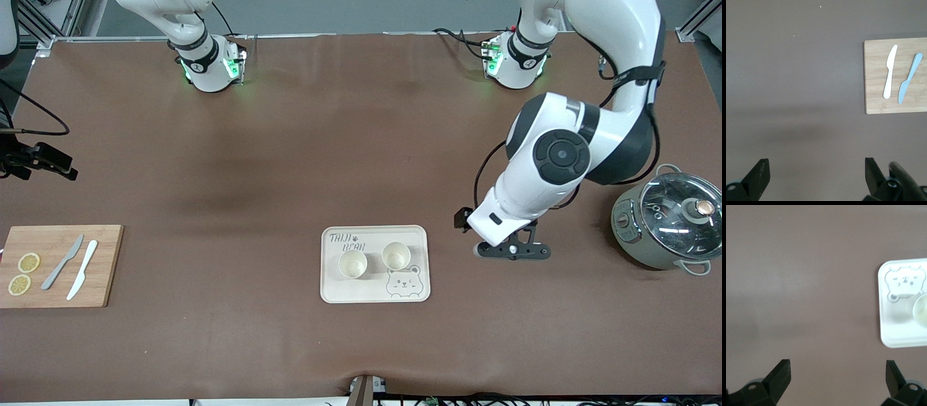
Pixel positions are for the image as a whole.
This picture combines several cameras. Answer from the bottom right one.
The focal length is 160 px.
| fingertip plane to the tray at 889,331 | 26.2 cm |
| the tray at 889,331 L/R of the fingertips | right |
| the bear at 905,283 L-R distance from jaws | right: 15.5 cm |
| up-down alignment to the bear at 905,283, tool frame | up: 10.0 cm |
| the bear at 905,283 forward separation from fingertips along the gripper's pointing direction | 25.4 cm |
